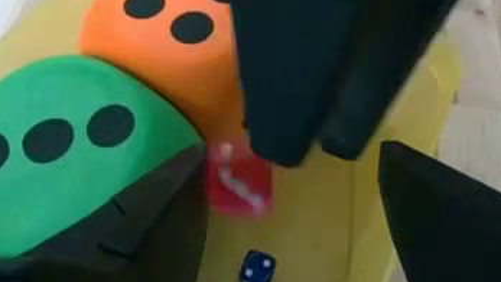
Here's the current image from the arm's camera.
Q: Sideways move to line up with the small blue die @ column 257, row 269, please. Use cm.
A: 1.0 centimetres to the left
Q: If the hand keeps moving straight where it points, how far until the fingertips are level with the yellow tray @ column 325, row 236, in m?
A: 0.084 metres
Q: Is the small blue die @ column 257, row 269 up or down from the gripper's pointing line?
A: down
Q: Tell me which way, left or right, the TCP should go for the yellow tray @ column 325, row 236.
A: right
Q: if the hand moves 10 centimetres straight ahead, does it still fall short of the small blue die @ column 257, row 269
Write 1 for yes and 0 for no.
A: 0
